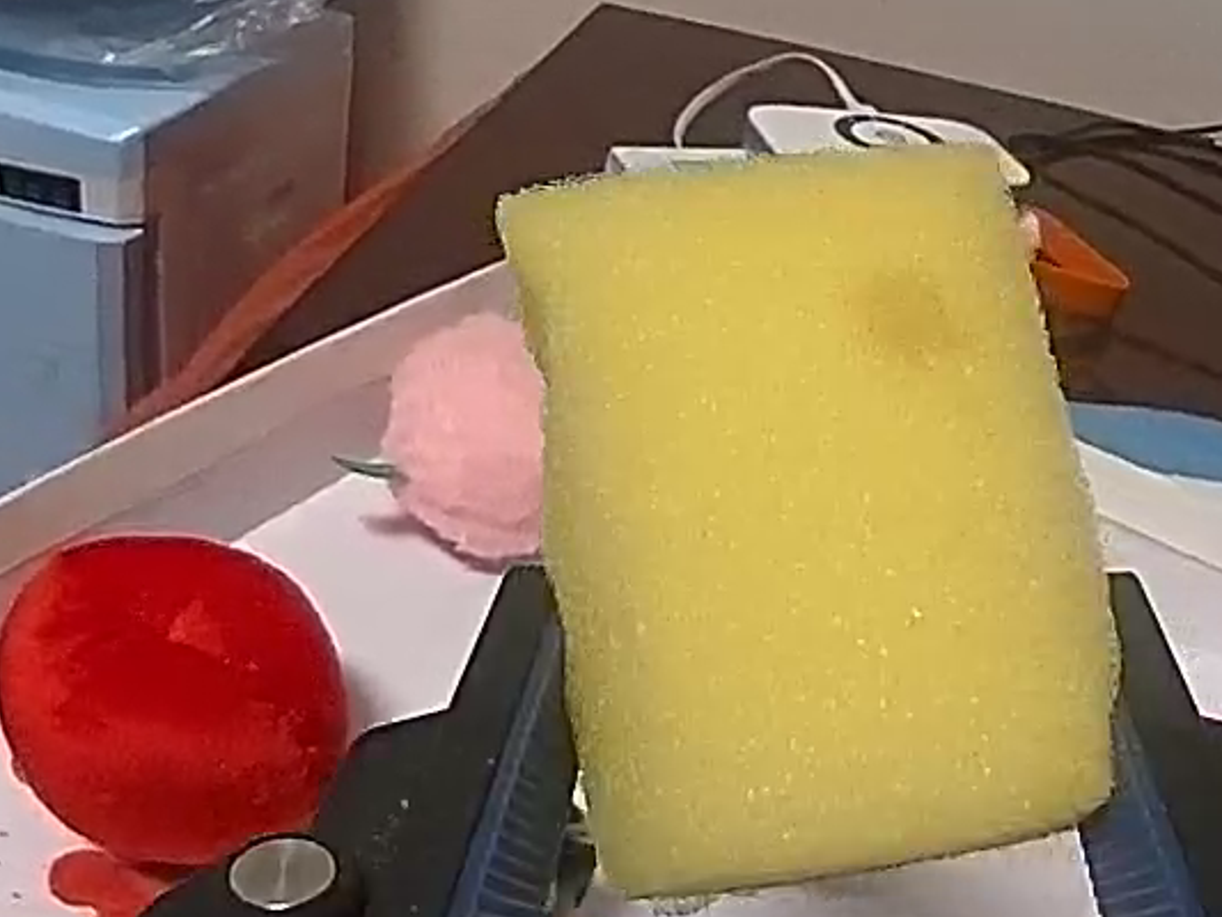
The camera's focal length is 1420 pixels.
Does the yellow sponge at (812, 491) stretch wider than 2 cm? yes
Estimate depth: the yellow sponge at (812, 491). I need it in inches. Around 4.0 in.
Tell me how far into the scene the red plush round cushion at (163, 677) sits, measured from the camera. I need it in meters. I'd estimate 0.219 m.
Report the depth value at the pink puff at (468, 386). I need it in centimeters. Looks like 33.3 cm.
